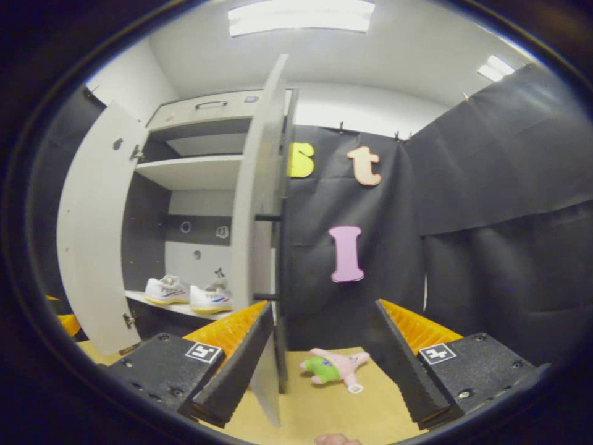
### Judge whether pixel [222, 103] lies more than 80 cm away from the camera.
No.

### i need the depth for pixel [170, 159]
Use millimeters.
Somewhere near 654 mm.

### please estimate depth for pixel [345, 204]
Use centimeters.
98.5 cm.

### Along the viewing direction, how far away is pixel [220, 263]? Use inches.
Roughly 27.2 in.

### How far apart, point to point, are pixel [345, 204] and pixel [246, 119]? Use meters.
Somewhere around 0.675 m.

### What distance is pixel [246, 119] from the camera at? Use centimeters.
Its depth is about 50.2 cm.

